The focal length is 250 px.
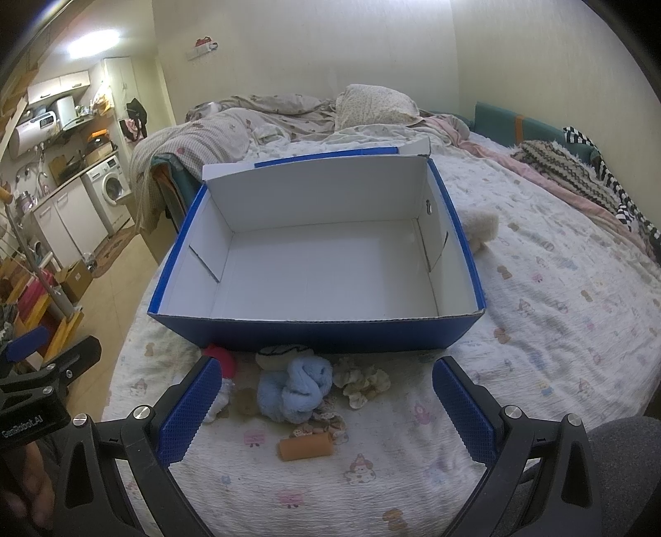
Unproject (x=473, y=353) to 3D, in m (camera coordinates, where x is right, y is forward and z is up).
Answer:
(0.174, 0.264, -0.081)

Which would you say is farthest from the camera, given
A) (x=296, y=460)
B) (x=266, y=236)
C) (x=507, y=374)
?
(x=266, y=236)

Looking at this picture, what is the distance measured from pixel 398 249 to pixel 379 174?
0.374 ft

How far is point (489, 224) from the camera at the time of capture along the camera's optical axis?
333mm

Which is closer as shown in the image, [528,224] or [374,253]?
[374,253]

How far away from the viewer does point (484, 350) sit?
0.863ft

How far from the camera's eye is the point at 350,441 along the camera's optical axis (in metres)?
0.22

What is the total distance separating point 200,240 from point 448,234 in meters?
0.33

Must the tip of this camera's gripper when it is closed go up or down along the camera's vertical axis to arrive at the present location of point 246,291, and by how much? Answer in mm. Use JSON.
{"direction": "up", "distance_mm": 28}

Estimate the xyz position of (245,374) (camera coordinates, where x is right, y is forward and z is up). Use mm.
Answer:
(-103, 287, -108)

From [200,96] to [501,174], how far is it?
1.84m

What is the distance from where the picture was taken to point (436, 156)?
0.80 metres

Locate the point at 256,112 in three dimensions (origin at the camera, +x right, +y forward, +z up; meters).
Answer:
(-0.383, 1.084, 0.922)

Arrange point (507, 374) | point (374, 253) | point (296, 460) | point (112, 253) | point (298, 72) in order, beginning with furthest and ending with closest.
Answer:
point (112, 253), point (298, 72), point (374, 253), point (507, 374), point (296, 460)

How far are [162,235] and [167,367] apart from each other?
33.03 inches

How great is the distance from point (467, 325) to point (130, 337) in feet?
1.65

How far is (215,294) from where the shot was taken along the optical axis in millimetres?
370

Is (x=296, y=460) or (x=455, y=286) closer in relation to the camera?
(x=296, y=460)

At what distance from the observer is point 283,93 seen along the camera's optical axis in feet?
4.34

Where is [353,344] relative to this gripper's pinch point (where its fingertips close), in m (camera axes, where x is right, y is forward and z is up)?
(0.024, 0.125, -0.023)

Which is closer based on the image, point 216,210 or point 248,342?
point 248,342

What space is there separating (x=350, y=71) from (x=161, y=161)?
1463 mm

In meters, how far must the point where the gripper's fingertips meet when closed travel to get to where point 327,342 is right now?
0.12

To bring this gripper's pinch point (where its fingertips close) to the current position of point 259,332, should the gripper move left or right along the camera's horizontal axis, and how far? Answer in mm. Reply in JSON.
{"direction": "left", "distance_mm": 67}

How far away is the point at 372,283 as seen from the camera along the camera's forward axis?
34.5cm

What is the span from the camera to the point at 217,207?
37.8 cm

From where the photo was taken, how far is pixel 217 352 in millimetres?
279
